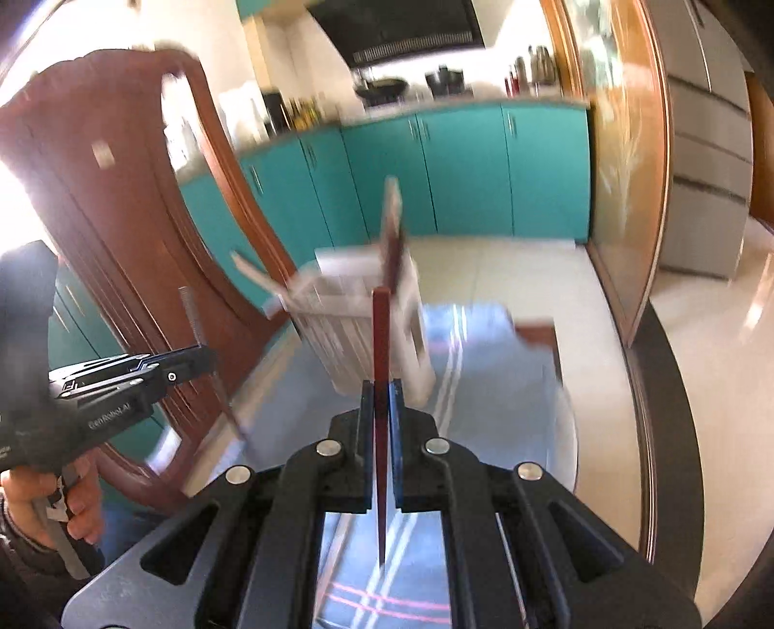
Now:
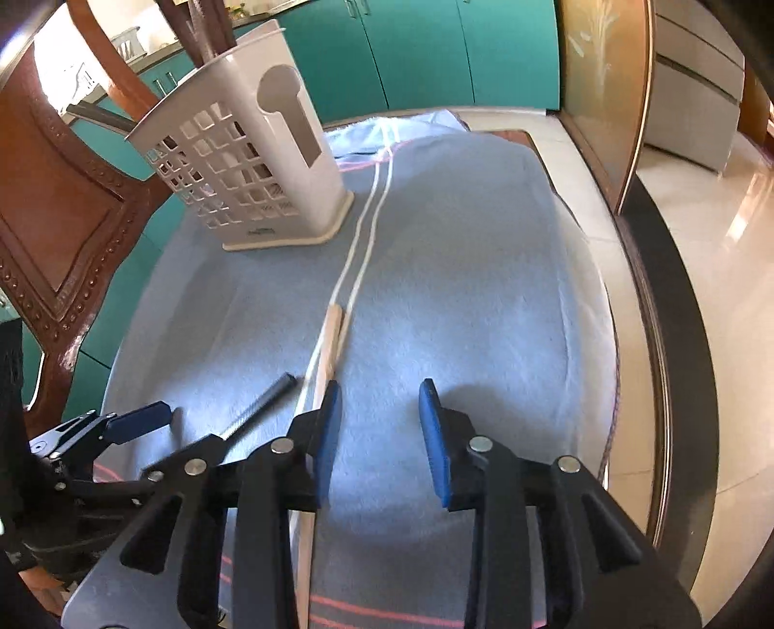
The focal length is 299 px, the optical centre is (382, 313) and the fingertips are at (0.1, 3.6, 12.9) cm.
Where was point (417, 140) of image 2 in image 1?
[480, 340]
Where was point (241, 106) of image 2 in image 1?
[392, 328]
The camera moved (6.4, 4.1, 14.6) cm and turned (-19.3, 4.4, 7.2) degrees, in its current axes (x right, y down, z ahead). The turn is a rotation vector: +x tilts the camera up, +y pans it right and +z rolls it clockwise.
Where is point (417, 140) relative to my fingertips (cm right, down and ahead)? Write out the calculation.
Same point in image 1: (480, 340)
Lens distortion: too large to triangulate
Depth ~ 21.8 cm
Right of the camera ~ 2.9 cm
Down from the camera ~ -14.5 cm
Offset = (right, down, depth) - fingertips = (2.9, -14.5, 21.8) - (0.1, 3.6, 12.9) = (2.8, -18.1, 8.9) cm
Would the fingertips close on that exact spot? no
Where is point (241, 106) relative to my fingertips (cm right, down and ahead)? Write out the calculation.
Same point in image 1: (392, 328)
Lens distortion: too large to triangulate
Depth ~ 12.0 cm
Right of the camera ~ -7.7 cm
Down from the camera ~ -11.4 cm
Offset = (right, down, depth) - fingertips = (-7.7, -11.4, 12.0) - (0.1, 3.6, 12.9) = (-7.8, -15.0, -0.9) cm
Would the fingertips close on that exact spot? no
